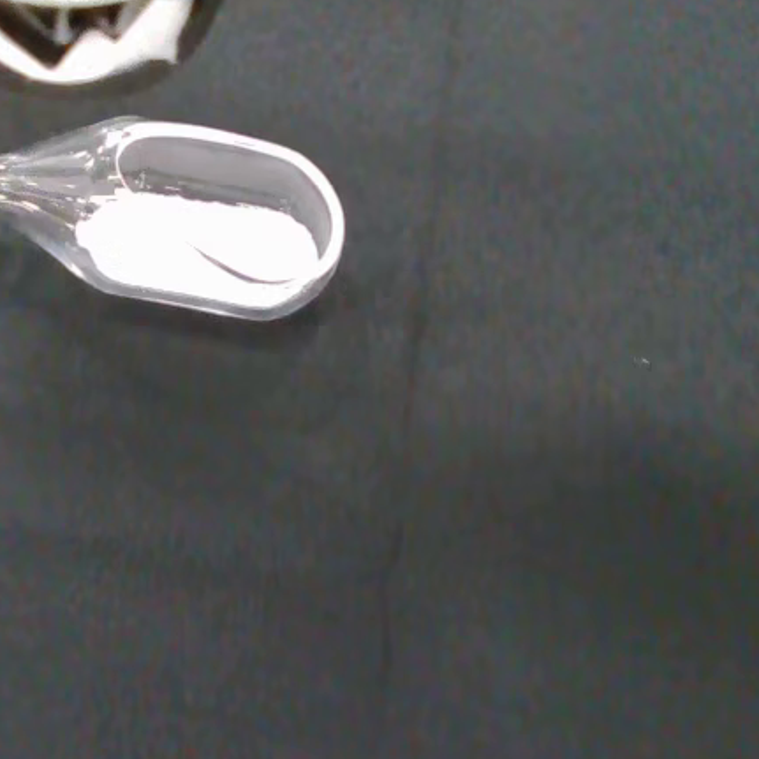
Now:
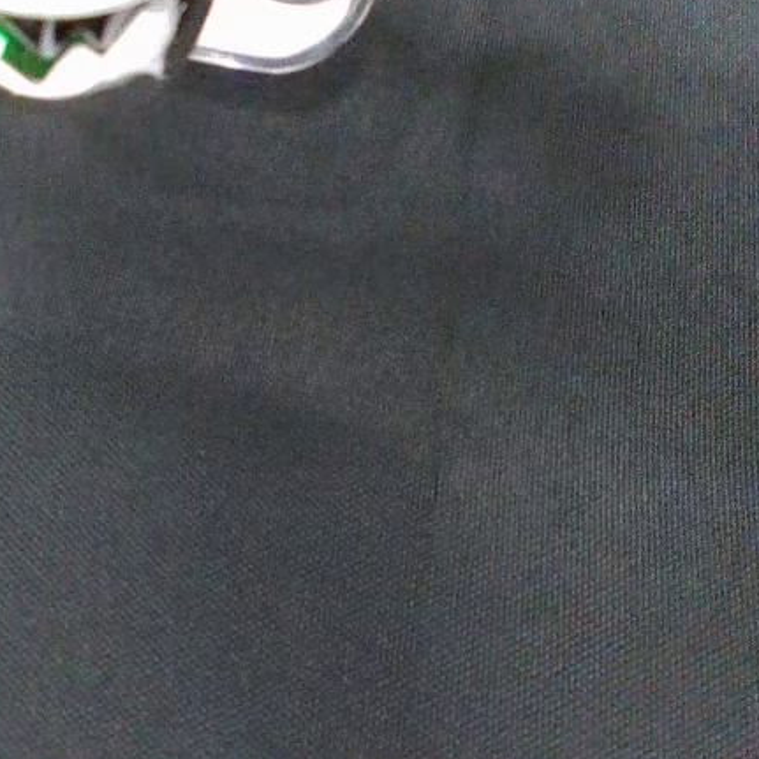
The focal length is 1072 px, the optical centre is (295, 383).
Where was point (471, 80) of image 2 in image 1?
[412, 321]
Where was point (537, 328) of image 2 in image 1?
[460, 526]
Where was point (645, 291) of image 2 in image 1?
[539, 496]
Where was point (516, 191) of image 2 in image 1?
[446, 414]
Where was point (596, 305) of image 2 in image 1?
[503, 507]
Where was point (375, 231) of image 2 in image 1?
[340, 447]
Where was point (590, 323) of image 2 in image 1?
[499, 522]
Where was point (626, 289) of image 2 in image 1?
[525, 495]
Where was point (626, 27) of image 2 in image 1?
[530, 277]
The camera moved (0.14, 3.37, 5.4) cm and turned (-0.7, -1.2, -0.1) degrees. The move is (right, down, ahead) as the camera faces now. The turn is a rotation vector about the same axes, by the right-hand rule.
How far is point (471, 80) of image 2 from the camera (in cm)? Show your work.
In image 1: (412, 321)
Lens distortion: small
With the camera's turn undone = (412, 321) rotated by (0.7, 1.2, 0.1) degrees = (435, 308)
Parallax in y = 308 - 80 = 228 px
Pixels from centre = 308 - 383 = -75 px
Depth = (focal length * move down - pixels from centre * move ahead) / parallax = (1072 * 3.37 - (-75) * 5.4) / 228 = (3612.64 - (-405)) / 228 = 4017.64 / 228 = 17.6 cm
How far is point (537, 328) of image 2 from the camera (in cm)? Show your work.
In image 1: (460, 526)
Lens distortion: small
With the camera's turn undone = (460, 526) rotated by (0.7, 1.2, 0.1) degrees = (483, 513)
Parallax in y = 513 - 328 = 185 px
Pixels from centre = 513 - 383 = 130 px
Depth = (focal length * move down - pixels from centre * move ahead) / parallax = (1072 * 3.37 - 130 * 5.4) / 185 = (3612.64 - 702) / 185 = 2910.64 / 185 = 15.7 cm
